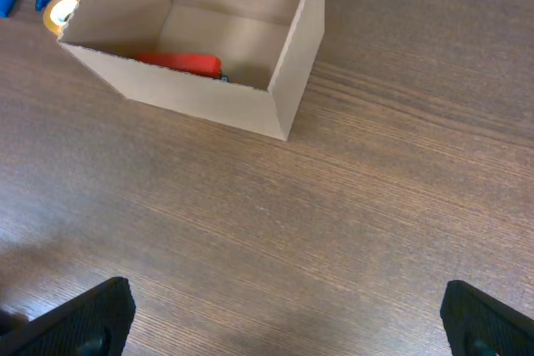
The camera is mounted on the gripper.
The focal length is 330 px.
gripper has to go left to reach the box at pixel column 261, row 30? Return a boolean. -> True
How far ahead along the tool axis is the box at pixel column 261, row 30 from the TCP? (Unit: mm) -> 331 mm
